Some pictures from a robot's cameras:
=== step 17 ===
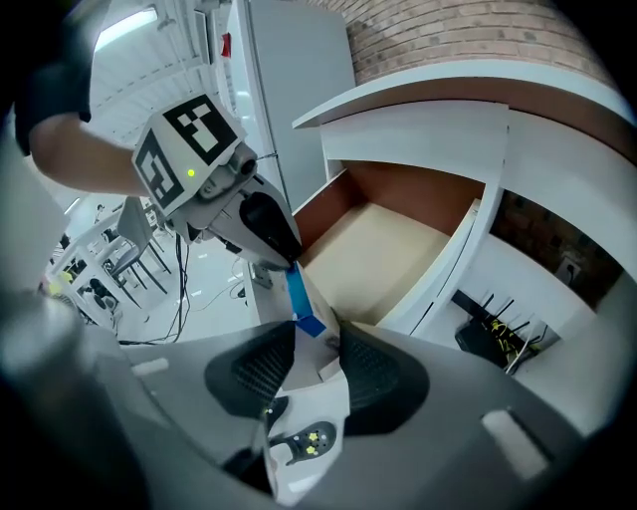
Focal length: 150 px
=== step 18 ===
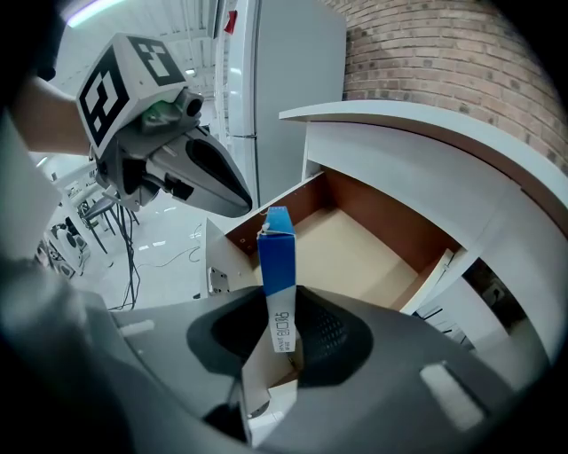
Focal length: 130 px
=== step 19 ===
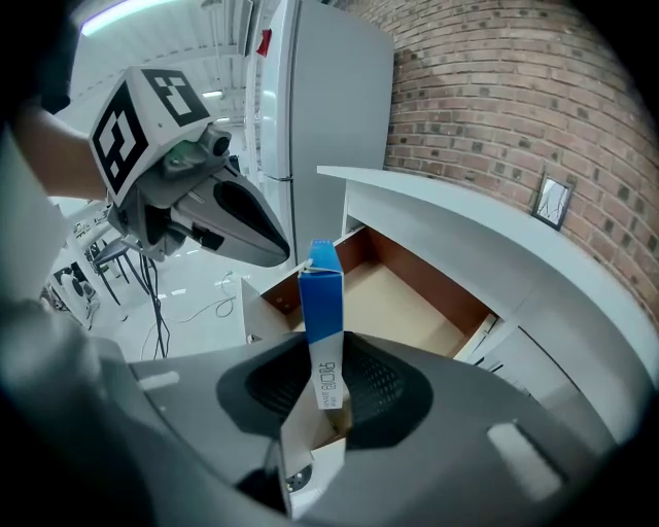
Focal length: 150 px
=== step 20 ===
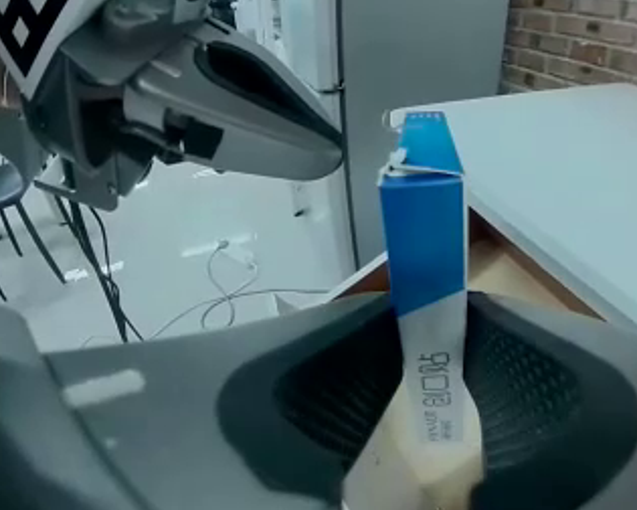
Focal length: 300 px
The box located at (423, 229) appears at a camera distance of 8.6cm.
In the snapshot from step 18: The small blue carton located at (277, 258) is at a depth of 8.7cm.
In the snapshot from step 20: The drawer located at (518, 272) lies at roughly 37.9cm from the camera.
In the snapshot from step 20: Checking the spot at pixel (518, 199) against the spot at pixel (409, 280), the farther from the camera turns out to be the spot at pixel (518, 199).
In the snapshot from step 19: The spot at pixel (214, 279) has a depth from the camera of 103.3cm.
